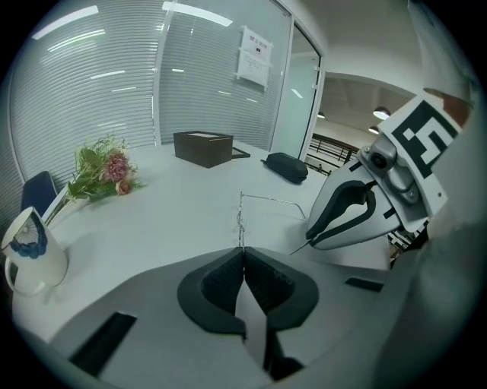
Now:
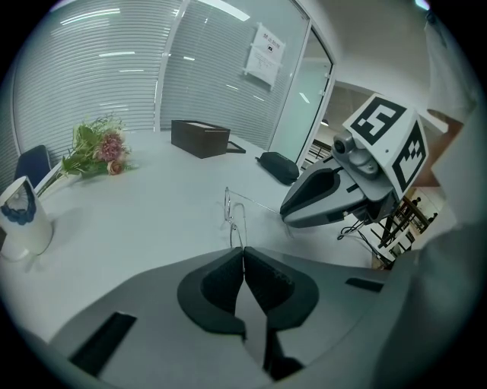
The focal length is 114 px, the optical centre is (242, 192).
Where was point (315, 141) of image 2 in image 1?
[314, 135]
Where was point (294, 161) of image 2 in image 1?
[298, 158]
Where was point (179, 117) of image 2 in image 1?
[178, 129]
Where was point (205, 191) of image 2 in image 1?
[218, 201]
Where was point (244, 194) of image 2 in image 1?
[257, 199]
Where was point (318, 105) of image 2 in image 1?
[312, 99]
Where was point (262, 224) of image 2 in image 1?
[281, 226]
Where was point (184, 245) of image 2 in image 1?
hidden
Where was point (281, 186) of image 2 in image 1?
[291, 185]
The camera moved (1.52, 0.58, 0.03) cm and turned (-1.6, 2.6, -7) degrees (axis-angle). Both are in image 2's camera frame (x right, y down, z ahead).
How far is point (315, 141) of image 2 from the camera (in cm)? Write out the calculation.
Same point in image 1: (314, 135)
Lens distortion: too large to triangulate
Depth ≈ 189.1 cm
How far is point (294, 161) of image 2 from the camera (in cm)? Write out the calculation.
Same point in image 1: (298, 158)
Lens distortion: small
With the camera's turn undone = (298, 158) rotated by (1.6, -2.6, 7) degrees = (296, 162)
Disparity in x = 296 - 294 = 2 px, too small to triangulate
Depth ≈ 199.6 cm
